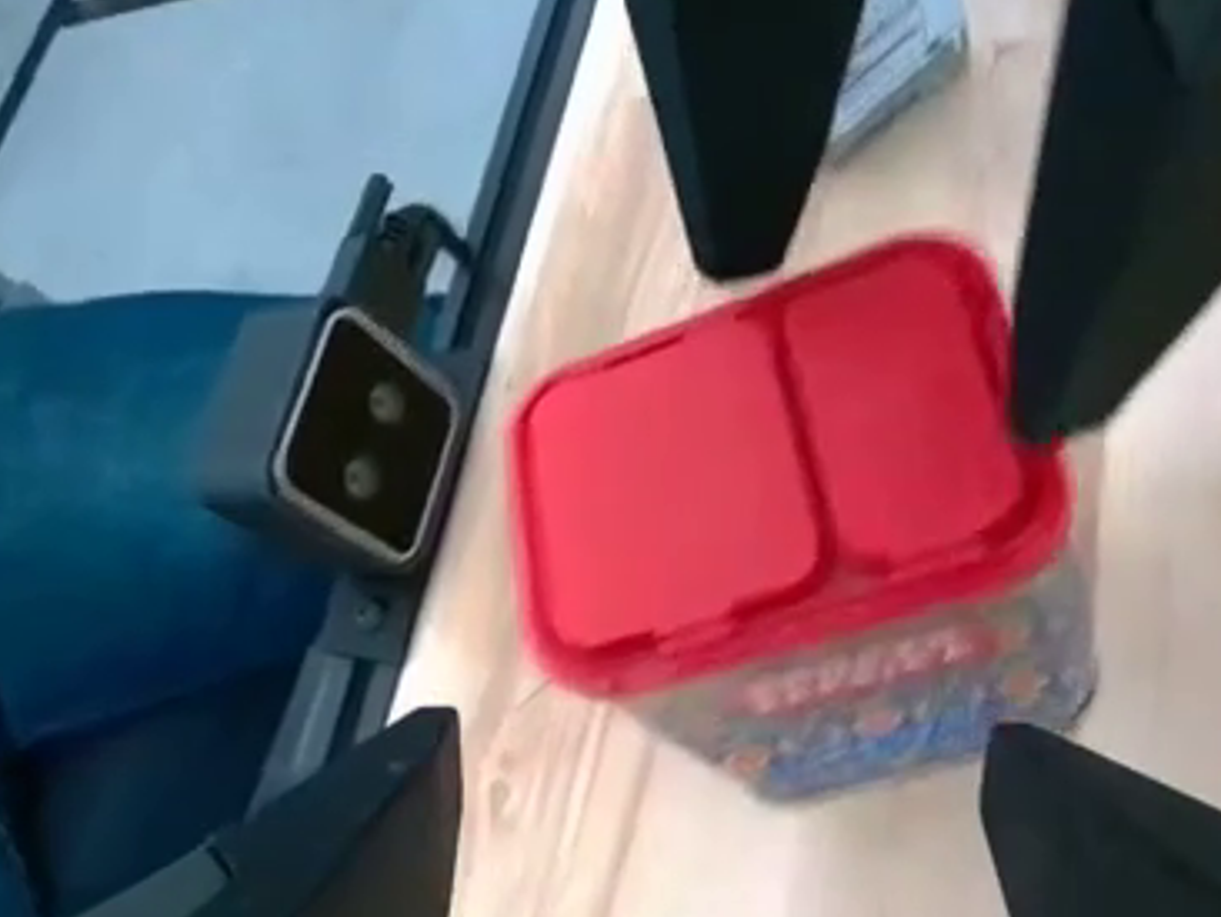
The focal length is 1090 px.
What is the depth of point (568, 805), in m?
0.213
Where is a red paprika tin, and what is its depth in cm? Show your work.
Position in the image: (805, 585)
Opposite edges: (536, 649), (1058, 453)
Apparent size = sqrt((1058 - 536)^2 + (649 - 453)^2) = 558 px
Physical size ≈ 6.2 cm
Depth = focal length * physical size / apparent size = 1090 * 6.2 / 558 = 12.1 cm
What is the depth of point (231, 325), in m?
0.545
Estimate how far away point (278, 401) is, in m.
0.208
